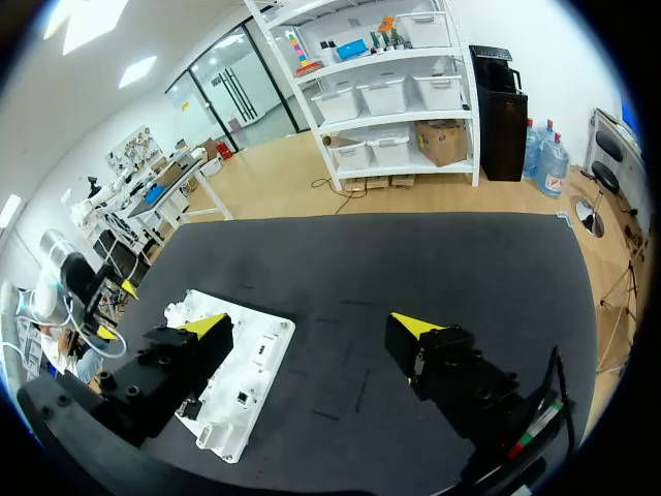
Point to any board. (x=259, y=336)
